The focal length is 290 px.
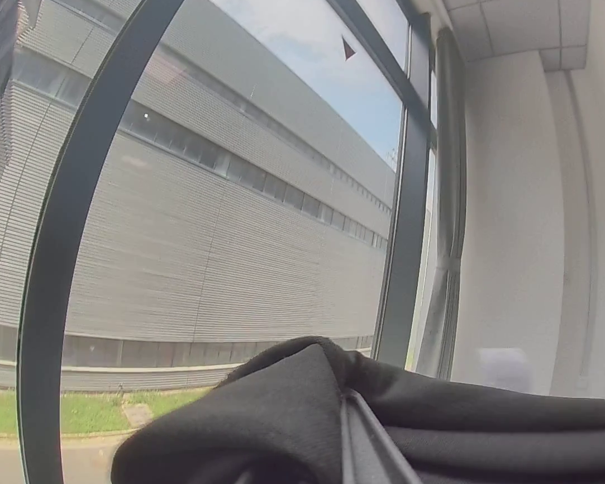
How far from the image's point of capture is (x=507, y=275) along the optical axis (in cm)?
157.5

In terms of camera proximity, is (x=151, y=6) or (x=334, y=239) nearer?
(x=151, y=6)

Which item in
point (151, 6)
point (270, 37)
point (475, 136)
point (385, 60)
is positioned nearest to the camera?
point (151, 6)

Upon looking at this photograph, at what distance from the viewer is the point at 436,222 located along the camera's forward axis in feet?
5.50

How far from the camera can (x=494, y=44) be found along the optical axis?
1826mm

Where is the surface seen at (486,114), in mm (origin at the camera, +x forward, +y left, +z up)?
(1876, -1407, 982)

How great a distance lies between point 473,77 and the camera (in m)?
2.00

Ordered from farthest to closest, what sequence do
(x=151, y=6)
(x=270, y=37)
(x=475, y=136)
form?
(x=475, y=136) > (x=270, y=37) > (x=151, y=6)

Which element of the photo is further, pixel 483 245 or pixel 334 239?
pixel 483 245

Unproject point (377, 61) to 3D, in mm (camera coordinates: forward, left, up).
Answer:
(1354, -389, 953)

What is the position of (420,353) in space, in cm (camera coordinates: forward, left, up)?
(156.6, -68.8, -65.8)

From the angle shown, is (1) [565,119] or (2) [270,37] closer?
(2) [270,37]

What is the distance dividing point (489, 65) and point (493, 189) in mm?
1176

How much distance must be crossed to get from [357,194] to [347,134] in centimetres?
27.0

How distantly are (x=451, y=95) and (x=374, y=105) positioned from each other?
0.80m

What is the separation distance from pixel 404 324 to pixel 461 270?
2.171ft

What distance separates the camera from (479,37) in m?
1.82

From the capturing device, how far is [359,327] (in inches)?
51.82

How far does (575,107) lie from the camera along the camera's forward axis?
5.353 ft

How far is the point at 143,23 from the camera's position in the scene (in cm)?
45.5

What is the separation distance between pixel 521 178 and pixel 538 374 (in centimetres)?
127.3

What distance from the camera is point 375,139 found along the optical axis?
4.570 ft

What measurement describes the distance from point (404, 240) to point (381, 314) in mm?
413
